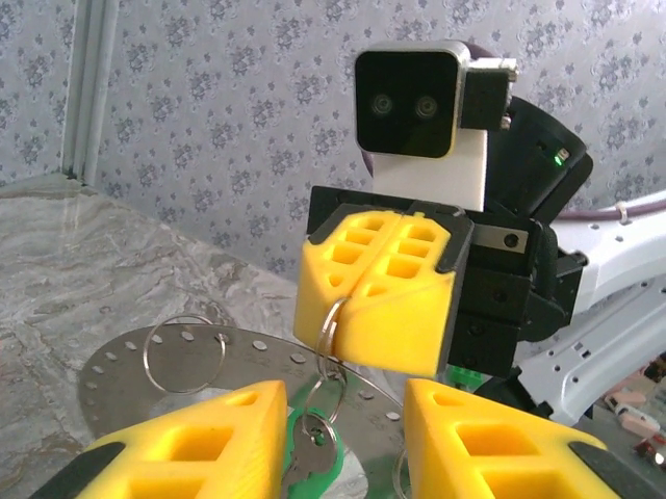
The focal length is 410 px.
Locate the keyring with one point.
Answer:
[330,325]

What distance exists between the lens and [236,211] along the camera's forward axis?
75.9 cm

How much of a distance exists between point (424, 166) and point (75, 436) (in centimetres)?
37.8

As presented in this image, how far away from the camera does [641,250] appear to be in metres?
0.303

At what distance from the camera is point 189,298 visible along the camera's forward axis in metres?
0.563

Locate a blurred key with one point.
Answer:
(304,450)

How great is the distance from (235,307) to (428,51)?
0.498m

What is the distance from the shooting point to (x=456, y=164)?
17.1 cm

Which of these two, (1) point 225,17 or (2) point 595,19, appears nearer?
(2) point 595,19

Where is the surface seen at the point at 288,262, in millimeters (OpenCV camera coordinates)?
(-94, 24, 779)

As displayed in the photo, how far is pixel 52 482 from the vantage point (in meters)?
0.055

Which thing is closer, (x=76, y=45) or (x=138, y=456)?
(x=138, y=456)

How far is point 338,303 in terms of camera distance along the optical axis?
11.0 cm

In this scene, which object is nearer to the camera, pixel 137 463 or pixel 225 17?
pixel 137 463

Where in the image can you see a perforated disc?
(116, 364)

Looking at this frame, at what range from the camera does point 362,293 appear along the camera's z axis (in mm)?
113

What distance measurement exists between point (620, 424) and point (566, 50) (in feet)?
2.063

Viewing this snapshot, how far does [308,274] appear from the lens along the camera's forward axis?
126 millimetres

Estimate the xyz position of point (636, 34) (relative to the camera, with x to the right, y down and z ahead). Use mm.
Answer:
(407, -294, 552)

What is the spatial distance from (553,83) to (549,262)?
1.467ft
